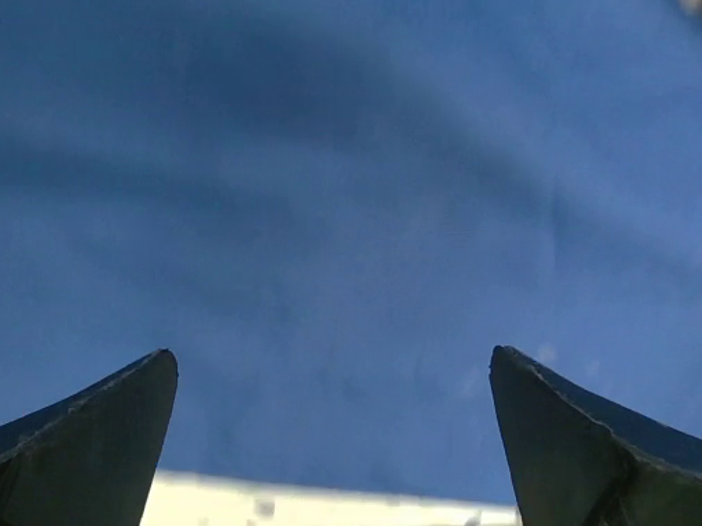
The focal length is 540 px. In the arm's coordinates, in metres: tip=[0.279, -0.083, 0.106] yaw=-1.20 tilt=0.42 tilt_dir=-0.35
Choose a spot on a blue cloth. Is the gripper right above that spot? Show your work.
Blue cloth: pixel (322, 164)
Going straight down, the gripper lands at: (278, 214)
Error right in the image ≈ 0.020 m
Error up in the image ≈ 0.020 m
Image right, in the arm's axes = (cos(yaw), sin(yaw)) = (cos(-1.20), sin(-1.20)) = (0.362, -0.932)
Image up, in the arm's axes = (-sin(yaw), cos(yaw)) = (0.932, 0.362)
Move = error right · image right + error up · image up = 0.020 · (0.362, -0.932) + 0.020 · (0.932, 0.362) = (0.026, -0.011) m
New position = tip + move = (0.279, -0.083) + (0.026, -0.011) = (0.305, -0.094) m
Distance to move = √(0.026² + (-0.011)²) = 0.028 m
Lined up (within 0.02 m)? 0.028 ≥ 0.02, so no
